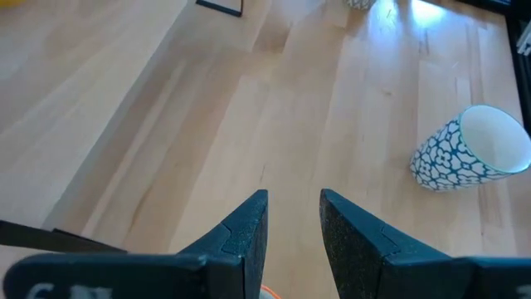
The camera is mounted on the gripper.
1. Fingertips: closer than 70 cm to the grey-patterned mug located at (487, 142)?
yes
